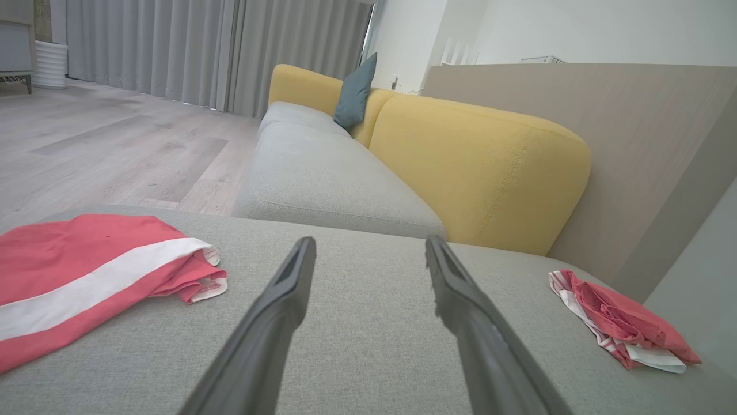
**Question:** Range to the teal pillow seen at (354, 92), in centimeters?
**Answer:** Roughly 185.9 centimeters.

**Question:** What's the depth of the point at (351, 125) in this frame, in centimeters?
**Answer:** That's 194.8 centimeters.

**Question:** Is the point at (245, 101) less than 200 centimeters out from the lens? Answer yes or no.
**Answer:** No

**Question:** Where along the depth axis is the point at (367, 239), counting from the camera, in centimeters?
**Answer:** About 50.2 centimeters from the camera.

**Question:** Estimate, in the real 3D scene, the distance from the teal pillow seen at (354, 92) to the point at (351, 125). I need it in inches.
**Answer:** It comes to 8.3 inches.

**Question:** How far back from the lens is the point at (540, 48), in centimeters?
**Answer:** 134.0 centimeters, roughly.

